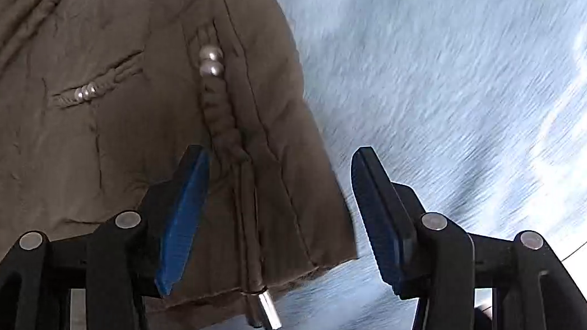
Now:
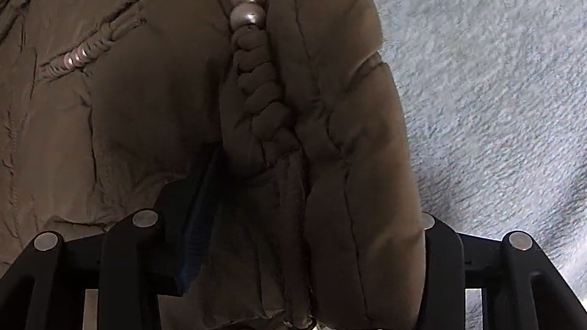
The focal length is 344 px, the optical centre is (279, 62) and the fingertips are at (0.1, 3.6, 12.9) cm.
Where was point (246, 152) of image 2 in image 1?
[212, 162]
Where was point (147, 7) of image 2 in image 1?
[143, 59]
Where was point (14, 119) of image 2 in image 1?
[24, 138]
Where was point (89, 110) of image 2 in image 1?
[96, 135]
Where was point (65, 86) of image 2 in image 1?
[75, 115]
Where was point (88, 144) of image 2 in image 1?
[95, 160]
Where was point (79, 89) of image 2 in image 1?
[88, 119]
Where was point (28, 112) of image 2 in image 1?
[40, 133]
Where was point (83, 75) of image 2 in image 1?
[91, 107]
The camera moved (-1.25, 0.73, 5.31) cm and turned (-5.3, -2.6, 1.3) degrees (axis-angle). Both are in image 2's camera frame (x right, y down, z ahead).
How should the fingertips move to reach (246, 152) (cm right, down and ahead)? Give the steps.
Same point in image 1: (212, 162)
Lens distortion: too large to triangulate
Depth ≈ 10.1 cm
Right of the camera = (x − centre x) × depth ÷ focal length = (246 − 279) × 10.1 ÷ 344 = -1.0 cm
Down from the camera = (y − centre y) × depth ÷ focal length = (152 − 62) × 10.1 ÷ 344 = 2.6 cm
From the fingertips = (right, down, depth) − fingertips = (-1.0, 2.6, 10.1) − (0.1, 3.6, 12.9) = (-1.1, -1.0, -2.8) cm
If I closed now, would that point be between the fingertips? maybe
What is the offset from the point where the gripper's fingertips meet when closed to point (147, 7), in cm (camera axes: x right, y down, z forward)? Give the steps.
Same point in image 1: (143, 59)
Lens distortion: too large to triangulate
Depth ≈ 14.0 cm
Right of the camera ≈ -5.7 cm
Down from the camera ≈ -2.4 cm
From the fingertips = (right, down, depth) − fingertips = (-5.7, -2.4, 14.0) − (0.1, 3.6, 12.9) = (-5.8, -6.0, 1.1) cm
If I closed now, would that point be between the fingertips? no
